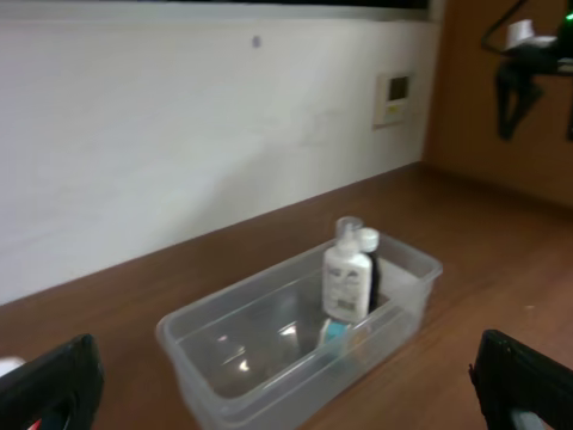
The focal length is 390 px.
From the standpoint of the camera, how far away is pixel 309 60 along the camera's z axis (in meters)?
0.756

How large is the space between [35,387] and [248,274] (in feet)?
1.830

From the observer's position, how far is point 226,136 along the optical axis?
69.7 cm

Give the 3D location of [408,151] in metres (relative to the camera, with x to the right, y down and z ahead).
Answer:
(0.343, -0.179, 1.079)

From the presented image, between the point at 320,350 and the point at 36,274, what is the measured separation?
1.507ft

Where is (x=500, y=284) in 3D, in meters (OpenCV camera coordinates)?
(0.334, 0.109, 0.597)

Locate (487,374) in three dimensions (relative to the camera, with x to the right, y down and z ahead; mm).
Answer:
(47, 37, 89)

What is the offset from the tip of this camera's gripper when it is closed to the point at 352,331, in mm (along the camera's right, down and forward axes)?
(63, 78, 275)

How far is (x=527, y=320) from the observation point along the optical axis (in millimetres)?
525

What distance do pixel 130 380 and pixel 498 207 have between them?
2.611ft

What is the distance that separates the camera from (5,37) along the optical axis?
460 mm

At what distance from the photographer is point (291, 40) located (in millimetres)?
714

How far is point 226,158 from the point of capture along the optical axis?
28.07 inches

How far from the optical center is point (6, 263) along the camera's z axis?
0.542 m

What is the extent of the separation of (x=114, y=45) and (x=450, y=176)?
0.840 m

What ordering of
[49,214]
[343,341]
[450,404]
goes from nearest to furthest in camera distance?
[343,341], [450,404], [49,214]

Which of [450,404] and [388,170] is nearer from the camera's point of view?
[450,404]

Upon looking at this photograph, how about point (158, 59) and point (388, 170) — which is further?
point (388, 170)

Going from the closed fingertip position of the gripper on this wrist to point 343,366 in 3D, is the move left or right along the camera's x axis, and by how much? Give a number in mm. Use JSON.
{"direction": "right", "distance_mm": 58}

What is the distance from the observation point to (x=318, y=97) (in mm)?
802

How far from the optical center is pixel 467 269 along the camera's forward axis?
0.637 m

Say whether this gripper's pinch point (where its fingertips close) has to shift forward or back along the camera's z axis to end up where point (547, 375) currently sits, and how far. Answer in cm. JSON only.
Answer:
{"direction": "back", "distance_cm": 2.6}

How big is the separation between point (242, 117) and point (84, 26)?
0.282 m

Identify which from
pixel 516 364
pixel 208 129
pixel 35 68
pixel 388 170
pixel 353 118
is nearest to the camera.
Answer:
pixel 516 364

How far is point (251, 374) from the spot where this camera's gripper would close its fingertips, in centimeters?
38.2

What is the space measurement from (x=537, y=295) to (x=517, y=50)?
1.153 feet
